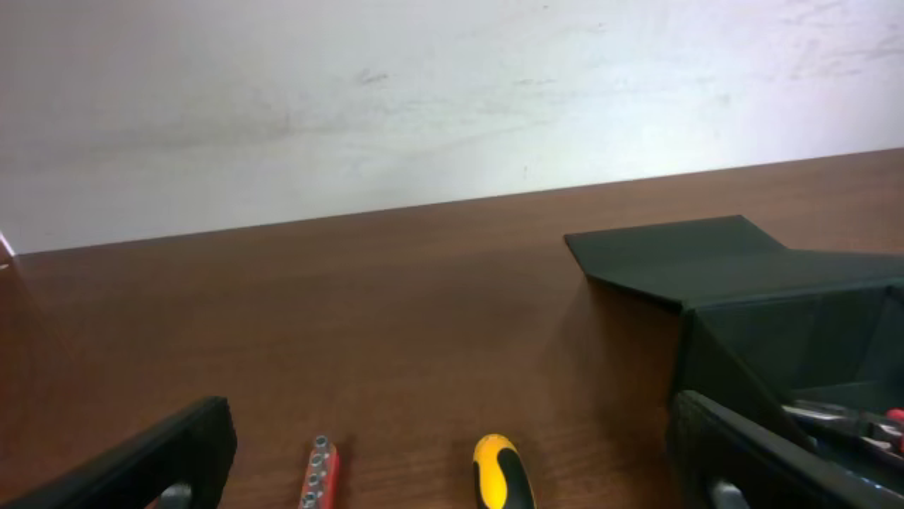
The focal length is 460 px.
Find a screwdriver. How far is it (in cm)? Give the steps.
Location: (497, 474)
Opposite edges: (476, 475), (524, 470)
Apparent span = √((524 - 476)² + (475 - 470)²) = 48 px
Actual span ≈ 2.6 cm
Distance from the camera = focal length × actual span / apparent span = 460 × 2.6 / 48 = 24.9 cm
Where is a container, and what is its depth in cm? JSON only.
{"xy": [764, 340], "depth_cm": 27.6}
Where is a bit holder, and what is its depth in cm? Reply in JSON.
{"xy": [318, 474], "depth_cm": 26.7}
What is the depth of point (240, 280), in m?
0.51
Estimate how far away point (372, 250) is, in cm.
54.2
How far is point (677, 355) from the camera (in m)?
0.28
